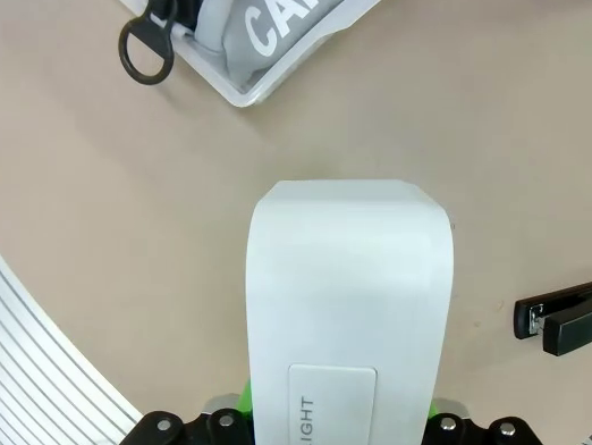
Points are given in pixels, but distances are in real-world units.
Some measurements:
est. distance point (22,165) to point (500,194) ... 38.4 cm
point (219,15) z-depth ... 19.0 cm
distance from camera to the small black stapler at (577,315) ... 24.7 cm
viewer distance to the white rounded box at (345,295) ... 8.7 cm
point (22,165) depth from viewpoint ... 28.8 cm
measured depth of point (500,194) ... 28.5 cm
